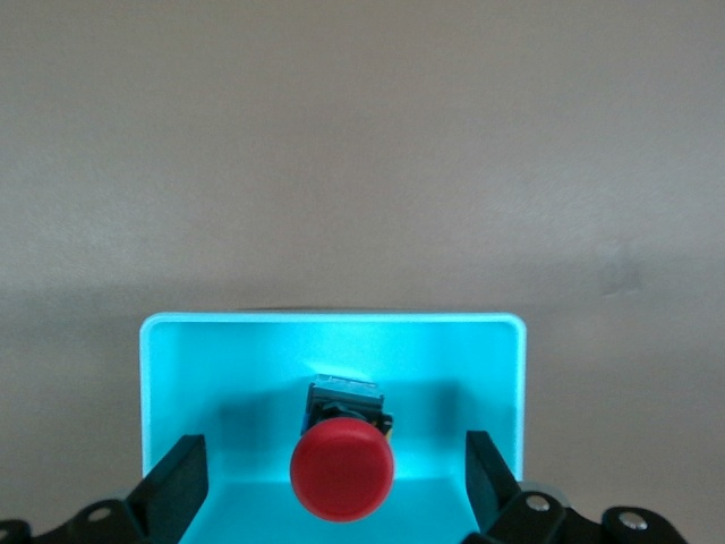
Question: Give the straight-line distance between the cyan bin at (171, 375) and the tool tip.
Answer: 0.074 m

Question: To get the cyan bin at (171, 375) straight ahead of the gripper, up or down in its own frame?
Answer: up

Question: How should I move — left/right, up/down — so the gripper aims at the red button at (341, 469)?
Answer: right by 0.002 m, down by 0.006 m

